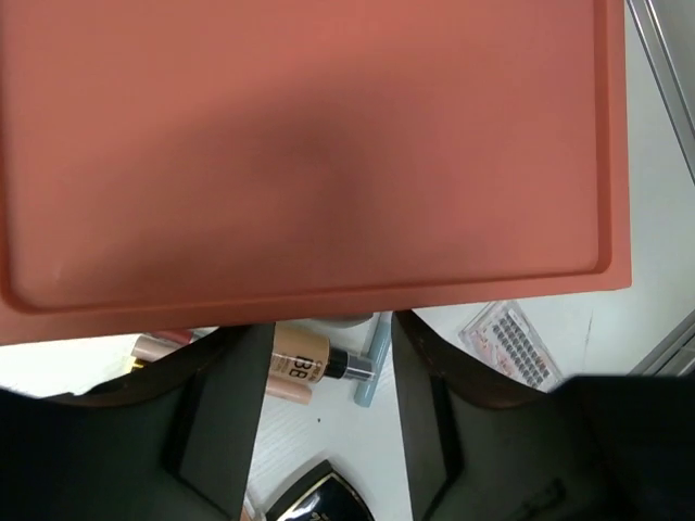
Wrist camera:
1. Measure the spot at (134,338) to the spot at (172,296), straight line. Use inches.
I'd say 8.3 in.
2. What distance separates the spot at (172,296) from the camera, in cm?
Close to 10.5 cm.
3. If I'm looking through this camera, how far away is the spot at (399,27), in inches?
Depth: 4.6 in.
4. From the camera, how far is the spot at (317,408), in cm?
The spot at (317,408) sits about 33.1 cm away.
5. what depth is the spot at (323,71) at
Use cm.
That's 11.3 cm.
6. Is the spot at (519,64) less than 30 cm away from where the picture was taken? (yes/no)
yes
